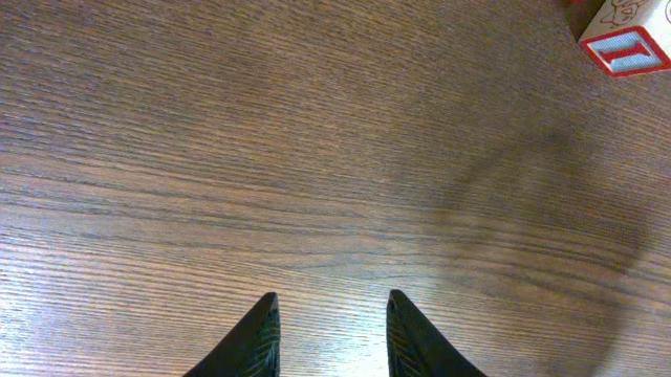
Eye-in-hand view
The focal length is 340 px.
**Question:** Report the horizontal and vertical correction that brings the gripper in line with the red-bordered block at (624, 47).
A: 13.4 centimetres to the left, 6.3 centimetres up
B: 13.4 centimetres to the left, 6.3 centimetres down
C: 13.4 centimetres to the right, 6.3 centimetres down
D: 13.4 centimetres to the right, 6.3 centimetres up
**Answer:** D

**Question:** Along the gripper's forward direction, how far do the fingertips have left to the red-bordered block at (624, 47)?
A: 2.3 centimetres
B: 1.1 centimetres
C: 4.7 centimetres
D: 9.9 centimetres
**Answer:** D

